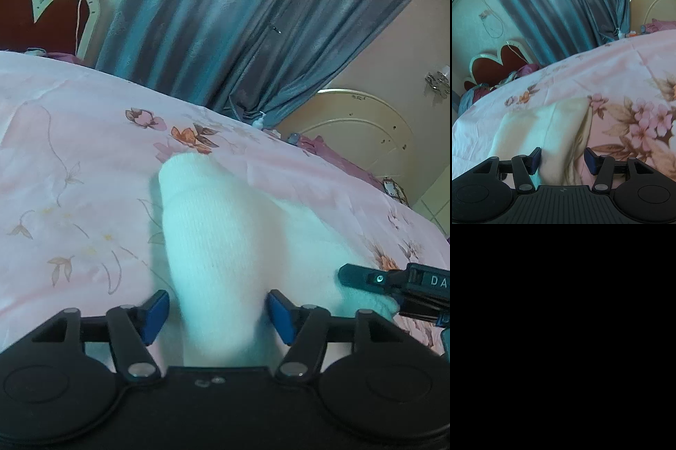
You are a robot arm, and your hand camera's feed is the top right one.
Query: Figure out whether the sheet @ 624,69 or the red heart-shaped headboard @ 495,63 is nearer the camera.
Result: The sheet.
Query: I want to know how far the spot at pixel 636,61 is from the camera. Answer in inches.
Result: About 9.6 in.
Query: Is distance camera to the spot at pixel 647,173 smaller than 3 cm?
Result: Nope.
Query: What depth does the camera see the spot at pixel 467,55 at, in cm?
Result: About 141.7 cm.
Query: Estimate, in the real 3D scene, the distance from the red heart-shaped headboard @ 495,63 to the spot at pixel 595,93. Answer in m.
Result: About 1.726 m.
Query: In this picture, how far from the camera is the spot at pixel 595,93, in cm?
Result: About 23.6 cm.
